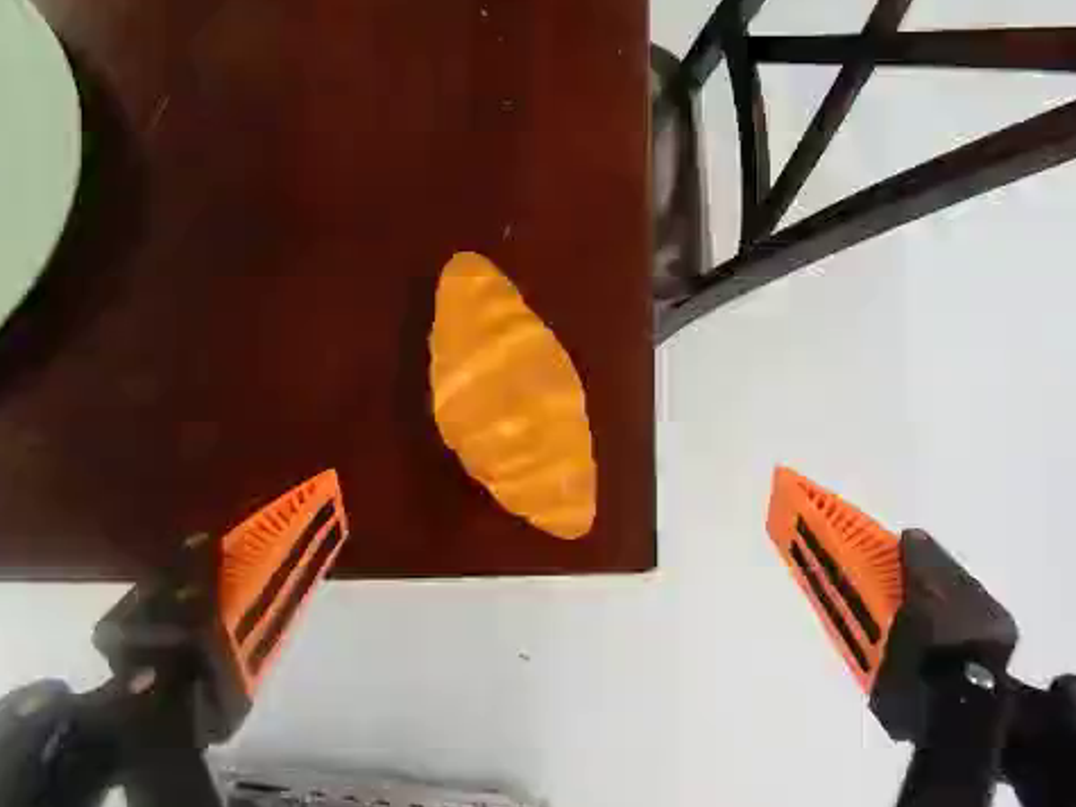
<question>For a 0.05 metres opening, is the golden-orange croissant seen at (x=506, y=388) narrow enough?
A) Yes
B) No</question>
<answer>B) No</answer>
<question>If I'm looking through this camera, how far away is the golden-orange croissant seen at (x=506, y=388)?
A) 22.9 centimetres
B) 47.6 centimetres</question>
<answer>A) 22.9 centimetres</answer>
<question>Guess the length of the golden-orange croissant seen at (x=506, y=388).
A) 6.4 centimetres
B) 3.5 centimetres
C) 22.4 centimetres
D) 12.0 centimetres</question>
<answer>D) 12.0 centimetres</answer>
